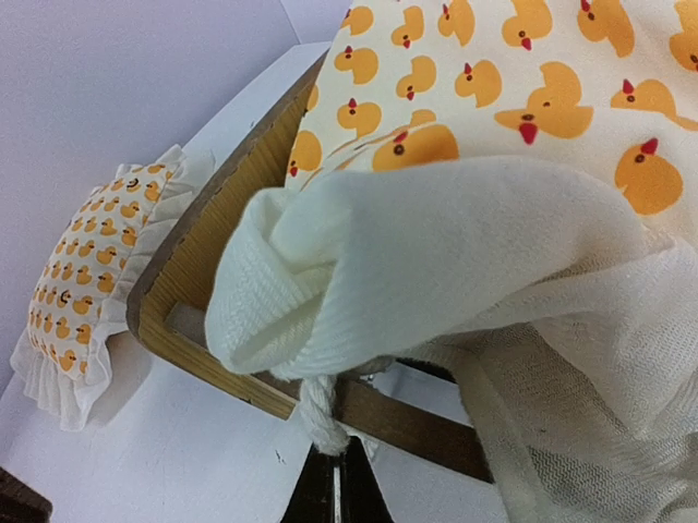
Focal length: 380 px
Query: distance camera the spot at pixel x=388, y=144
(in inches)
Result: around 2.4 in
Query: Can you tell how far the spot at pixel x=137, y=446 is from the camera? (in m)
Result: around 0.196 m
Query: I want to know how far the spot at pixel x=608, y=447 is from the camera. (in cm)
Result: around 4.9 cm
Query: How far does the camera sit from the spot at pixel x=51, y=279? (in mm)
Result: around 248 mm
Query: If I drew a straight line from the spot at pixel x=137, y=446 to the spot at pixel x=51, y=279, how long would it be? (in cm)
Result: around 16.0 cm
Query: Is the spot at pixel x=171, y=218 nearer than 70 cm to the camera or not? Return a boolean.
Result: true
